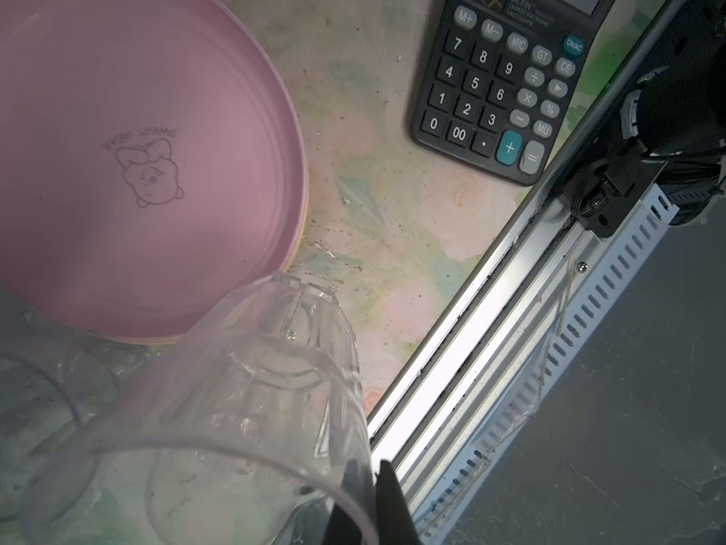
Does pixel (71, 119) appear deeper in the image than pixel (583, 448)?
No.
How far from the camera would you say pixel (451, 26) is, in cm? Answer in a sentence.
Relative to the camera, pixel (451, 26) sits at a depth of 23.2 cm.
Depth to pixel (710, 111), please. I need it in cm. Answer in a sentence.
Measured from the camera, pixel (710, 111) is 21.0 cm away.
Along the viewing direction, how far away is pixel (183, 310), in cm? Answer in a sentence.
The distance between the lens and pixel (183, 310) is 21.8 cm.
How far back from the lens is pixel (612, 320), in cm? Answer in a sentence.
The distance from the camera to pixel (612, 320) is 29.3 cm.
